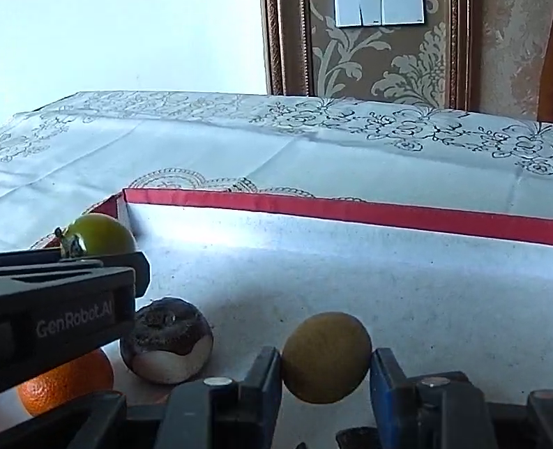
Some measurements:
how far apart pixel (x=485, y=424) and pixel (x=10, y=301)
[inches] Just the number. 3.5
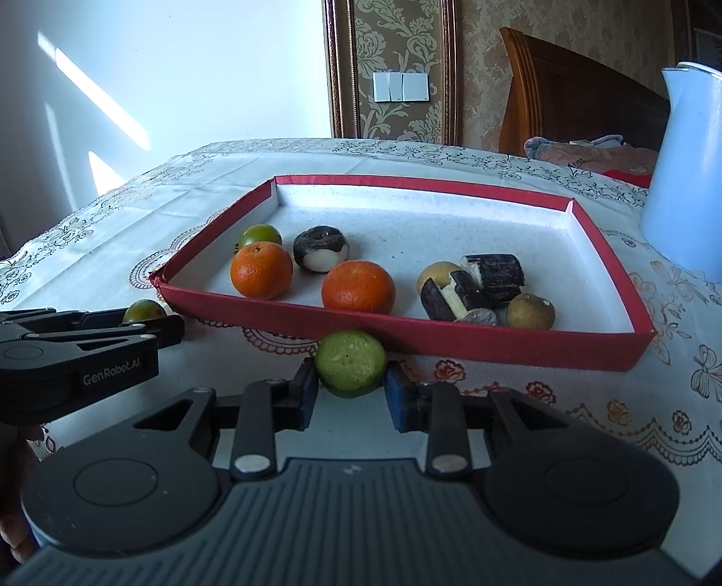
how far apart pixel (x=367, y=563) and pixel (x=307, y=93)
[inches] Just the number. 38.8
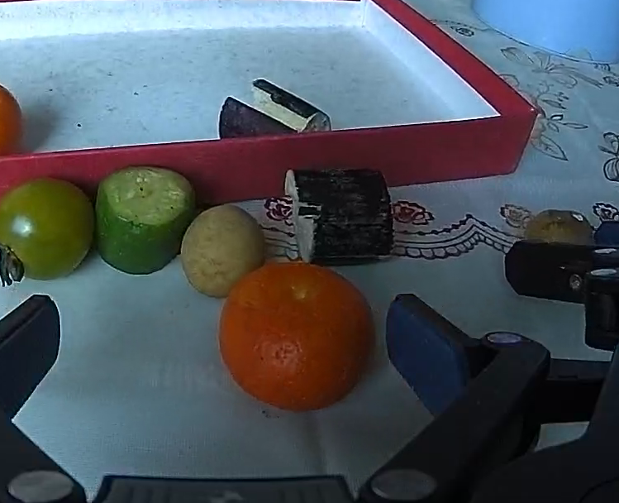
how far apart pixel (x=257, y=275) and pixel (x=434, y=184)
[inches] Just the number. 5.1
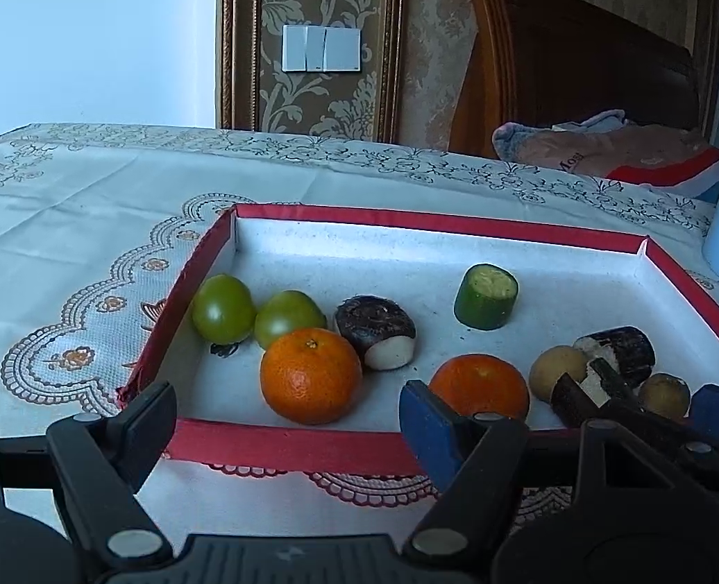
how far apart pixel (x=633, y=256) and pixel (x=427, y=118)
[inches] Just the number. 37.5
